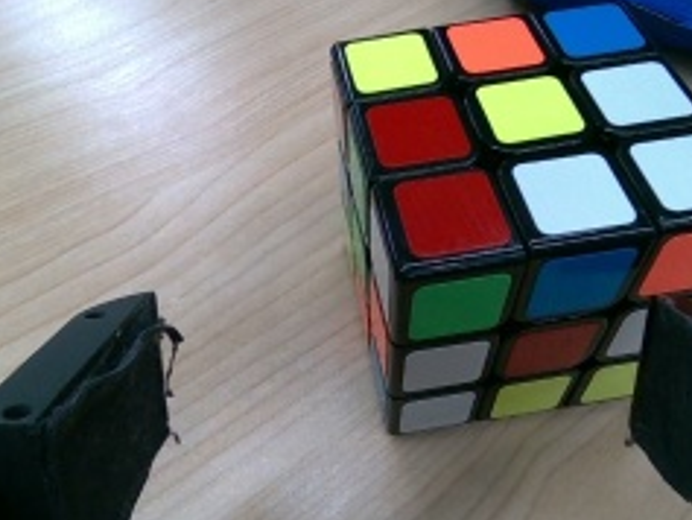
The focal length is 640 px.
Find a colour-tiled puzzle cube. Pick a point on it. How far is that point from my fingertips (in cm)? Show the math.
Where the fingertips would meet: at (388, 363), depth ≈ 11.4 cm
Colour-tiled puzzle cube: at (556, 197), depth ≈ 9.0 cm
Forward = object depth − fingertip depth = 9.0 − 11.4 = -2.4 cm
Right of the fingertips ≈ 2.2 cm
Down from the fingertips ≈ -2.5 cm
Total distance = √(forward² + right² + down²) = √((-2.4)² + 2.2² + (-2.5)²) = 4.1 cm
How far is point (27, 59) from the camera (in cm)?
21.6
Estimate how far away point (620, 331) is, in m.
0.094
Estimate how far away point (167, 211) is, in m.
0.172
